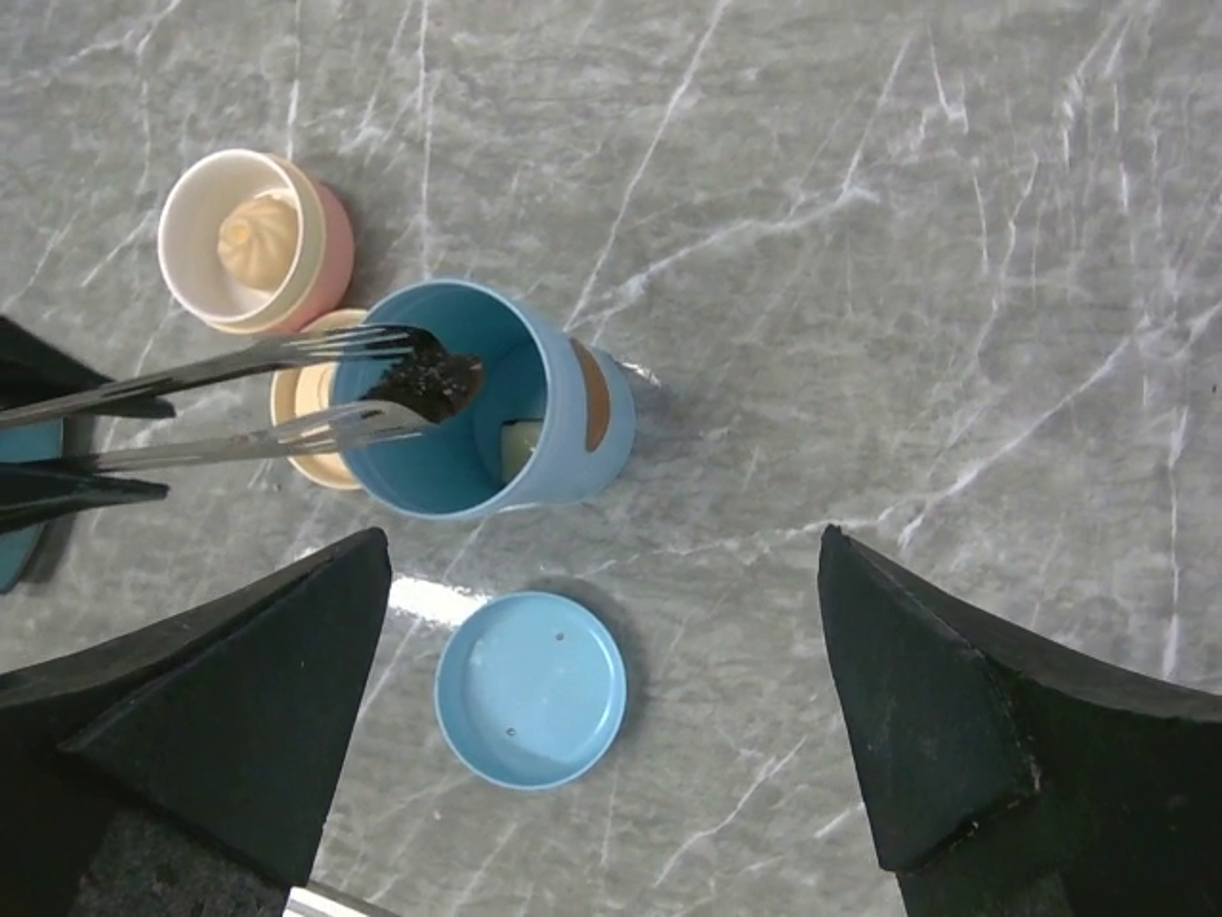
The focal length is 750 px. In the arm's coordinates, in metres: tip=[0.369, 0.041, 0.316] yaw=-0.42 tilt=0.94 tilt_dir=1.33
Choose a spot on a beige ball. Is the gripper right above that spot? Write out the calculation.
Beige ball: pixel (256, 239)
Spot straight below the gripper: (743, 506)
Offset right in the image ~ -0.298 m
Offset up in the image ~ 0.166 m
Image right, in the arm's axes = (cos(yaw), sin(yaw)) = (cos(-0.42), sin(-0.42)) = (0.913, -0.408)
Image up, in the arm's axes = (-sin(yaw), cos(yaw)) = (0.408, 0.913)
Move = offset right * image right + offset up * image up = -0.298 * (0.913, -0.408) + 0.166 * (0.408, 0.913) = (-0.204, 0.273) m
Goal = tip + move = (0.369, 0.041) + (-0.204, 0.273) = (0.165, 0.314) m
Length of the move = sqrt((-0.204)**2 + 0.273**2) = 0.341 m
Lined up (within 0.02 m)? 0.341 >= 0.02, so no
